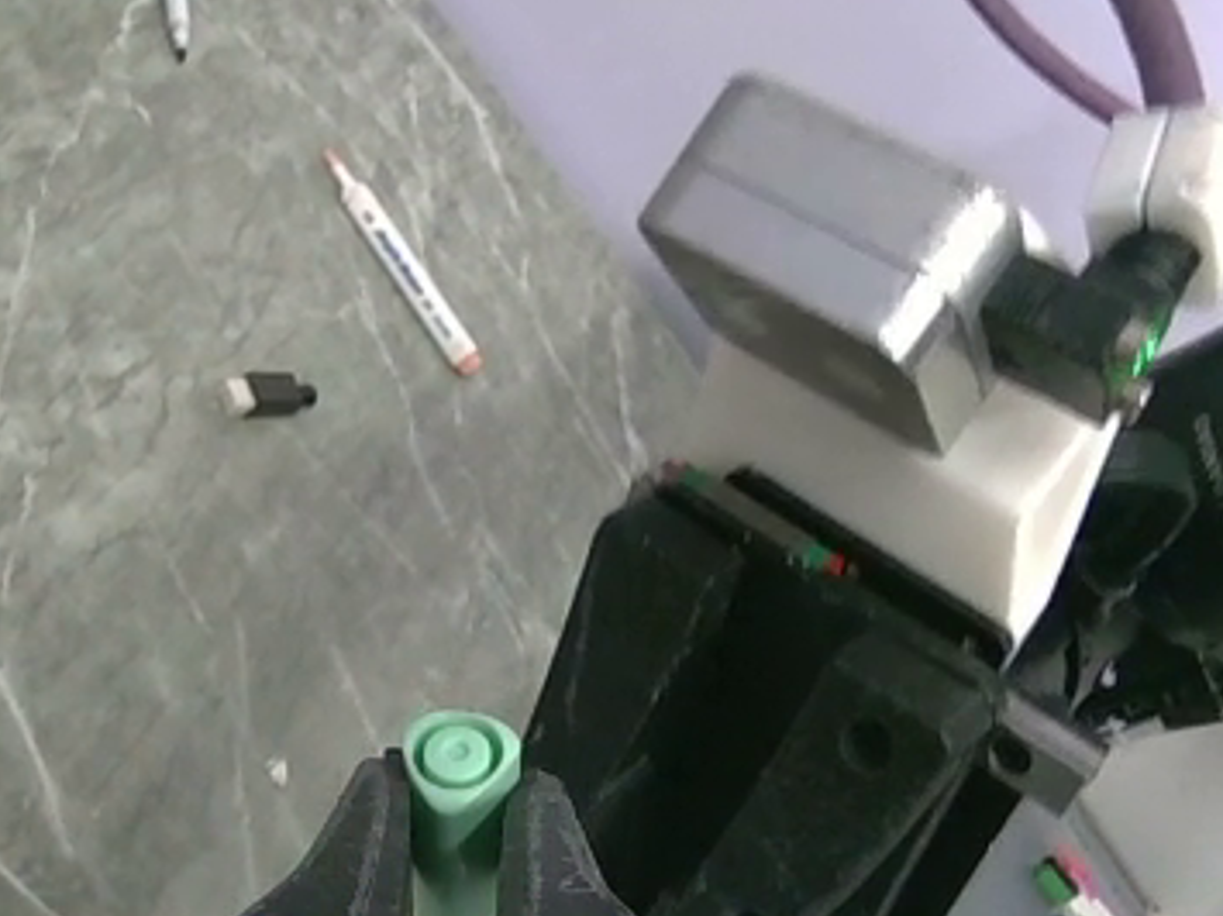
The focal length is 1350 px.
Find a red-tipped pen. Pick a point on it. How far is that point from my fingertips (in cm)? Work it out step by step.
Where the fingertips would meet: at (475, 799), depth ≈ 14.9 cm
Red-tipped pen: at (404, 263), depth ≈ 58.9 cm
Forward = object depth - fingertip depth = 58.9 - 14.9 = 44.0 cm
Right of the fingertips ≈ -4.8 cm
Down from the fingertips ≈ -18.2 cm
Distance = sqrt(forward^2 + right^2 + down^2) = sqrt(44.0^2 + (-4.8)^2 + (-18.2)^2) = 47.9 cm
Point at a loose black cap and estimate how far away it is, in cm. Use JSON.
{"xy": [270, 394], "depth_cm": 49.1}
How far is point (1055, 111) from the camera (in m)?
0.683
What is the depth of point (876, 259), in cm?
15.1
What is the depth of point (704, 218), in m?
0.160
